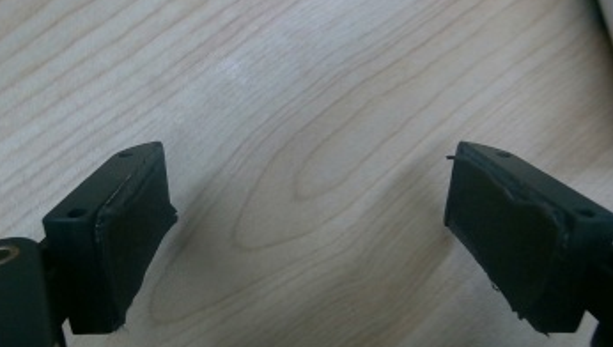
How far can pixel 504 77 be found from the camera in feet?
0.382

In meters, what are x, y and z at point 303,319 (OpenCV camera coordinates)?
(-0.001, 0.039, 0.102)

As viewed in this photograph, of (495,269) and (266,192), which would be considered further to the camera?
(266,192)

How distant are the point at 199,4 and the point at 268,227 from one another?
0.073 meters

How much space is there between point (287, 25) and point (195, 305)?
86mm

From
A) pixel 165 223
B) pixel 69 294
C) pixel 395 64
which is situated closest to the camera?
pixel 69 294

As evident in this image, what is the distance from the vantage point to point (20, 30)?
0.116 metres

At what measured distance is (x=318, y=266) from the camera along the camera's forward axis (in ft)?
0.344

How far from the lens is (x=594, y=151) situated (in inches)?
4.43

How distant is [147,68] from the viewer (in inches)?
4.52

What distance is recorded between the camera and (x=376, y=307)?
10.3 cm

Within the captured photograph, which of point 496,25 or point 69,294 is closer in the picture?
point 69,294

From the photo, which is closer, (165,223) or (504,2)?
(165,223)

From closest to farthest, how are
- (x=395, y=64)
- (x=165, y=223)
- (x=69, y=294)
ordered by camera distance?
(x=69, y=294)
(x=165, y=223)
(x=395, y=64)

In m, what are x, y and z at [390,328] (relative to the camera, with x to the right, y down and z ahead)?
(0.022, 0.041, 0.102)

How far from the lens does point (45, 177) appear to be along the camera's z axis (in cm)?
10.8

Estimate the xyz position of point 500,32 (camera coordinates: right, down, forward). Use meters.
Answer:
(0.058, -0.042, 0.119)

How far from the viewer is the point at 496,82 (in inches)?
4.56

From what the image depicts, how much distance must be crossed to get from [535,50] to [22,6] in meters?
0.161

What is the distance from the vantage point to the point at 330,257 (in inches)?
4.15

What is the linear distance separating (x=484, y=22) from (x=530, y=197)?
7.2cm

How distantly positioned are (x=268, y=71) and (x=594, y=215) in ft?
0.281

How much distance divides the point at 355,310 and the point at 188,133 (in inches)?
2.68
